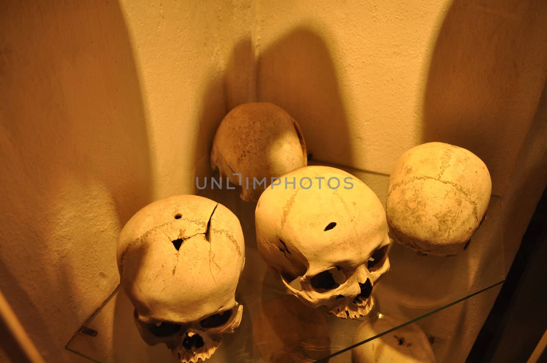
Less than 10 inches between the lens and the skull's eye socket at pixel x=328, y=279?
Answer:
no
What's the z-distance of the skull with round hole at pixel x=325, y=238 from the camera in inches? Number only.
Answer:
22.6
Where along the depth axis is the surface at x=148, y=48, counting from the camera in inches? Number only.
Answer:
24.0
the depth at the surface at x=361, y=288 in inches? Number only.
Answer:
24.2
